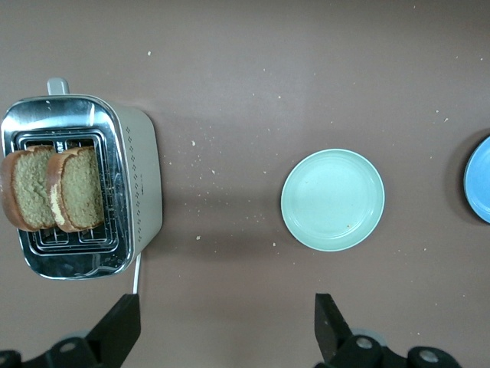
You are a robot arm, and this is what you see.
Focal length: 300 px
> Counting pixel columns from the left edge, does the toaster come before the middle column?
yes
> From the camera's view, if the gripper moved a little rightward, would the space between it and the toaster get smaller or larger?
larger
